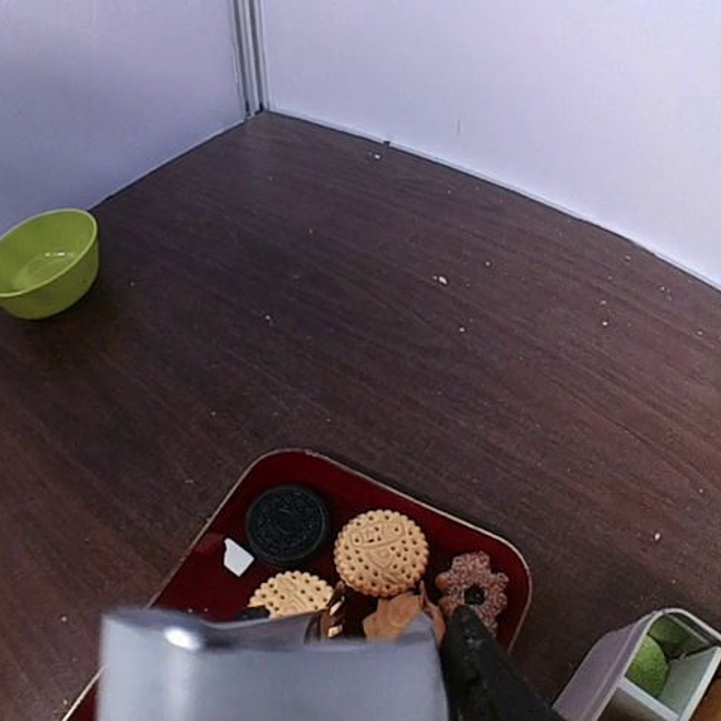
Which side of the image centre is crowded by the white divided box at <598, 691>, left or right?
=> right
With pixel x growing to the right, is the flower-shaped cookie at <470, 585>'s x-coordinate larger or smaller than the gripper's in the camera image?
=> larger
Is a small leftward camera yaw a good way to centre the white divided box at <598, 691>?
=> no
